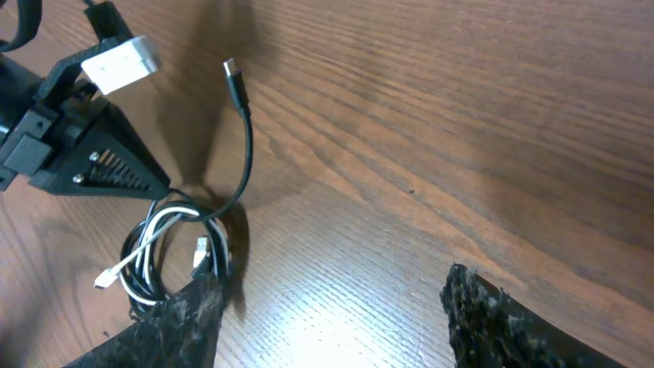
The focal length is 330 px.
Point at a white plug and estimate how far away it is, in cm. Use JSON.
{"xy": [126, 62], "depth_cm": 21.6}
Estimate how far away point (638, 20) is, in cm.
18.9
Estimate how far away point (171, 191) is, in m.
0.314
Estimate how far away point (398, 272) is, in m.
0.218
